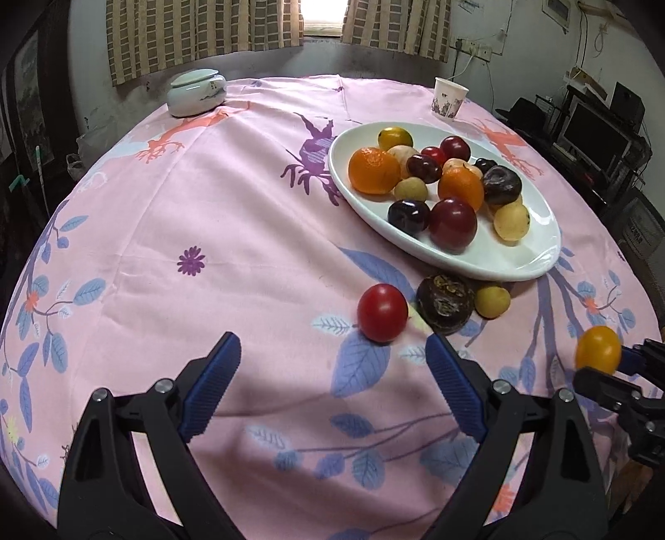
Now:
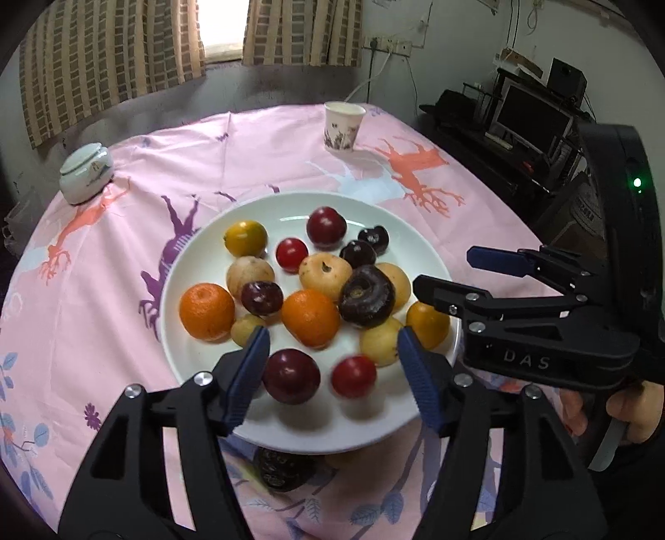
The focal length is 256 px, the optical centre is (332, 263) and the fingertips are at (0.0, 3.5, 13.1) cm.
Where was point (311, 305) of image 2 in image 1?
[466, 176]
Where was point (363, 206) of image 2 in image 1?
[478, 147]
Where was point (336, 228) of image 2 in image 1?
[464, 151]
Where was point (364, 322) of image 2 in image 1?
[501, 198]
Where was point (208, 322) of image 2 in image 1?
[384, 172]
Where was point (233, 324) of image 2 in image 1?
[399, 182]
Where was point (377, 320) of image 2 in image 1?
[510, 197]
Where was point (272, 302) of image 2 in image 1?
[437, 169]
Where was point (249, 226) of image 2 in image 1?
[401, 130]
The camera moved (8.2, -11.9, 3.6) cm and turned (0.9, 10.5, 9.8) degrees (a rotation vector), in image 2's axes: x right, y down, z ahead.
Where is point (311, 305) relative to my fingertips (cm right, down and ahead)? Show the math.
Match in image 1: (466, 176)
Lens distortion: too large to triangulate
Depth ~ 17.5 cm
Right of the camera = (x - centre x) * depth / focal length = (311 - 332) * 17.5 / 256 = -1.4 cm
Down from the camera = (y - centre y) * depth / focal length = (305 - 263) * 17.5 / 256 = 2.9 cm
Offset = (right, down, depth) - fingertips = (-1.4, 2.9, 17.5) - (0.0, 3.5, 13.1) = (-1.4, -0.6, 4.4) cm
Between the fingers? no
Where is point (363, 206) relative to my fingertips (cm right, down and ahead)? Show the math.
Match in image 1: (478, 147)
Lens distortion: too large to triangulate
Depth ~ 28.0 cm
Right of the camera ~ 3.4 cm
Down from the camera ~ -6.4 cm
Offset = (right, down, depth) - fingertips = (3.4, -6.4, 28.0) - (0.0, 3.5, 13.1) = (3.4, -9.9, 14.9) cm
Between the fingers? no
